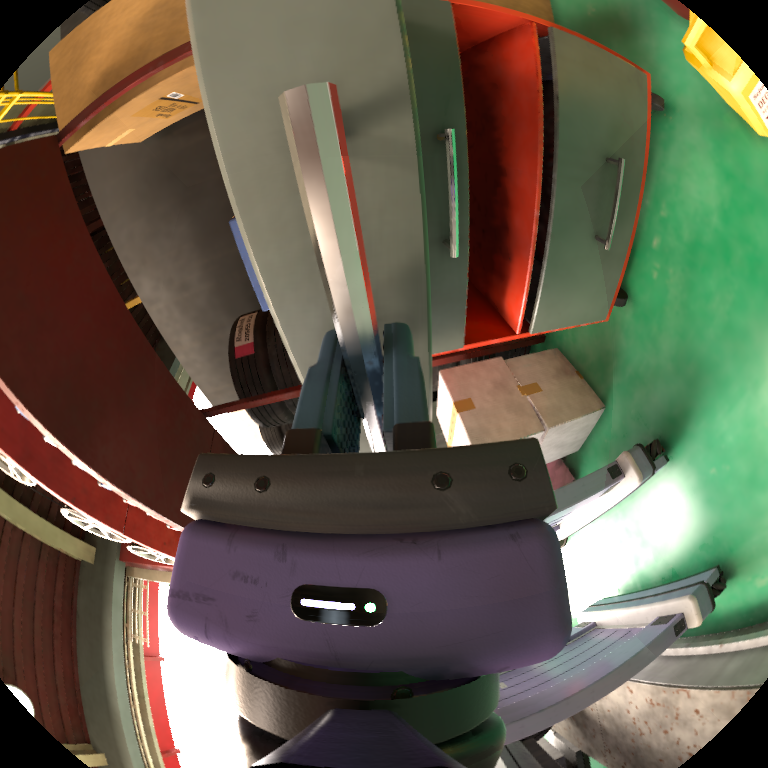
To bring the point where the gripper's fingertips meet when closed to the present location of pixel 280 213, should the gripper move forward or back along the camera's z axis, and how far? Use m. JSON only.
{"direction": "back", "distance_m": 0.037}

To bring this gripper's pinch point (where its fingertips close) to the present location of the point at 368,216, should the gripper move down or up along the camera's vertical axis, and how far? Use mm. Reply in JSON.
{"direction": "up", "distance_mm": 55}

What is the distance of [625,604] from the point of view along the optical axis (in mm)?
541

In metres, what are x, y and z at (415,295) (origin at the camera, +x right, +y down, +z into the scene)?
(0.015, -0.042, 0.133)

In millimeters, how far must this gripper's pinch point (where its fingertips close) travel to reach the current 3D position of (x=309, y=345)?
35

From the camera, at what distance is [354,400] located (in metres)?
0.116

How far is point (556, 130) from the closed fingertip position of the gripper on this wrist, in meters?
0.549

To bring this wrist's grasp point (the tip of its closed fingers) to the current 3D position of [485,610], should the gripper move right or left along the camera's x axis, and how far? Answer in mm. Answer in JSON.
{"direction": "right", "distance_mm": 24}

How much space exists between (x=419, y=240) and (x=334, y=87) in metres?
0.077

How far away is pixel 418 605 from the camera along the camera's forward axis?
0.140 ft

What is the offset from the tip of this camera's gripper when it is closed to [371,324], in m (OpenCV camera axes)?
(0.001, -0.007, -0.041)

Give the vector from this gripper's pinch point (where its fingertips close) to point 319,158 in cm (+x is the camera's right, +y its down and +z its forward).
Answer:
(-0.9, -3.9, -8.0)

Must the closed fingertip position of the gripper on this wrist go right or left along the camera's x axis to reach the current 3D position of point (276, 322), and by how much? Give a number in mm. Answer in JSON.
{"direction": "left", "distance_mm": 46}

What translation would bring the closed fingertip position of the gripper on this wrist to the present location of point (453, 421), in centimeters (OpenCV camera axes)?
(25.5, 14.6, 89.4)

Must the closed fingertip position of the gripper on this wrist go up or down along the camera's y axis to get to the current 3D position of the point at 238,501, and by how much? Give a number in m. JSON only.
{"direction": "down", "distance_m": 0.040}

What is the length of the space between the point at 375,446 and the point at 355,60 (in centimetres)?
16.5

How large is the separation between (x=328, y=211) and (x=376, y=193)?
1.92 inches

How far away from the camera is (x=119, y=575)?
160.8 cm

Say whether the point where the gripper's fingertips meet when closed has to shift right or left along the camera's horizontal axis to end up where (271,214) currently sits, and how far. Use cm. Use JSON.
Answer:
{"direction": "left", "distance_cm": 3.8}

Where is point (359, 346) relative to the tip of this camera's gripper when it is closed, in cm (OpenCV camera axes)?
(-0.3, -0.1, -3.8)
